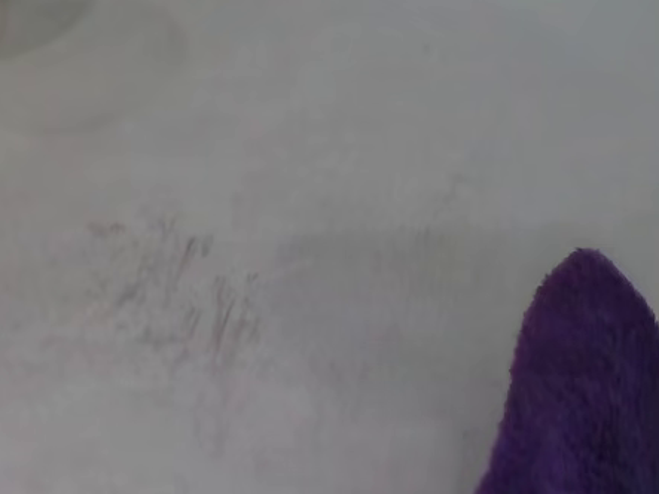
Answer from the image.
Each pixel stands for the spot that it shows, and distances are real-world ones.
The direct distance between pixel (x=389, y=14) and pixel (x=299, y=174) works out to 8 centimeters.
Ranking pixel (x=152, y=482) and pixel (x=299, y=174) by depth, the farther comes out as pixel (x=299, y=174).
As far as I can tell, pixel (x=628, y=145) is 28 centimeters from the camera.
